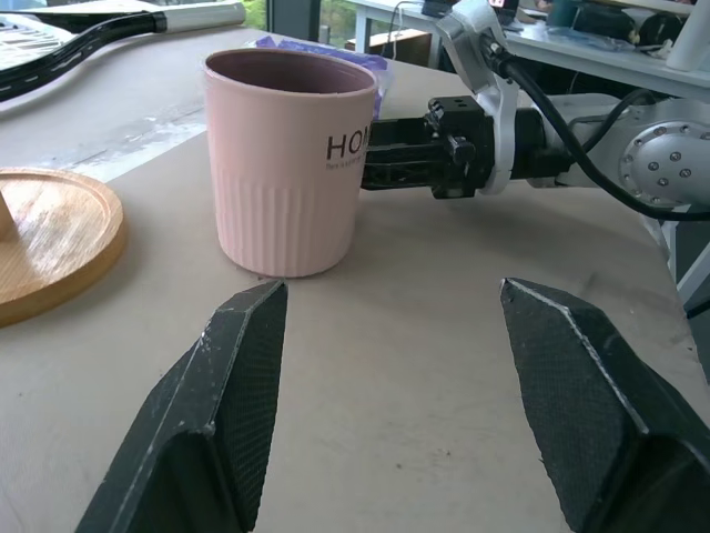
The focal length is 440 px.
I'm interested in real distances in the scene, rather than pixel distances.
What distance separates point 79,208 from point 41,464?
14.9 centimetres

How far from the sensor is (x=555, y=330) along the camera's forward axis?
7.7 cm

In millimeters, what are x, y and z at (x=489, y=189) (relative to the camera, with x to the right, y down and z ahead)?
(84, -49, 274)

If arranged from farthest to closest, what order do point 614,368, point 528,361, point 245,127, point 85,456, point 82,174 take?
point 82,174 → point 245,127 → point 85,456 → point 528,361 → point 614,368

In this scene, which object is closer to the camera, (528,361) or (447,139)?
(528,361)

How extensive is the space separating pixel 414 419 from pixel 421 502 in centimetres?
3.3

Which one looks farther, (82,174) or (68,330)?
(82,174)

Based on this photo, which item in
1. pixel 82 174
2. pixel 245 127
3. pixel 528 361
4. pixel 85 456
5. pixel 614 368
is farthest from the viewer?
pixel 82 174

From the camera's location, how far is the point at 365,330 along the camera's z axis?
0.697 feet

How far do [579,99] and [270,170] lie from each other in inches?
8.44

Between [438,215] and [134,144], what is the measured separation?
0.237 meters

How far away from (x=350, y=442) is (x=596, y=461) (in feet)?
0.375

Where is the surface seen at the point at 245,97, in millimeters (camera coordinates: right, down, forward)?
(-44, -70, 177)

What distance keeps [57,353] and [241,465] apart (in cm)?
15.5

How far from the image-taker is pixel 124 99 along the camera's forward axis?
401 millimetres

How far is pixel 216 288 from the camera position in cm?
22.3

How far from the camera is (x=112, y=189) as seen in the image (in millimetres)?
282

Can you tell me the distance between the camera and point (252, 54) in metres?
0.220

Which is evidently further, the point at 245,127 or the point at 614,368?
the point at 245,127

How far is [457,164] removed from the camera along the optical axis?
0.258m

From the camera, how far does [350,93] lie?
0.599 ft

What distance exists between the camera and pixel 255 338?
7.8 centimetres

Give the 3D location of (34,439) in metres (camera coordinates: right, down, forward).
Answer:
(-0.112, 0.060, 0.152)
